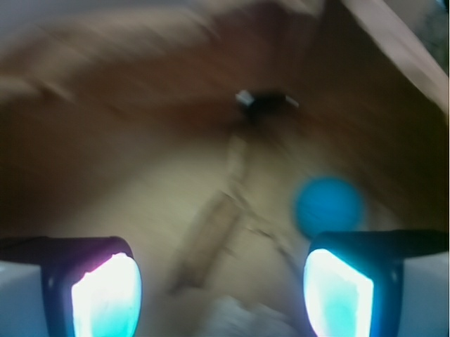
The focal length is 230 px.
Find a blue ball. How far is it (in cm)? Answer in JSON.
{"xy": [328, 203], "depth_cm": 13.3}
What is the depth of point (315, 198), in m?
0.137
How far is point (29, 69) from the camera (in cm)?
7.7
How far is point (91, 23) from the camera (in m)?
0.077
